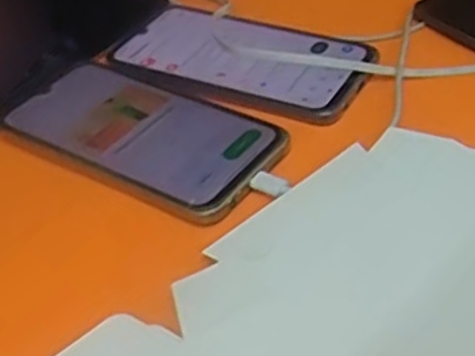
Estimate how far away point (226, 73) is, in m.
0.504
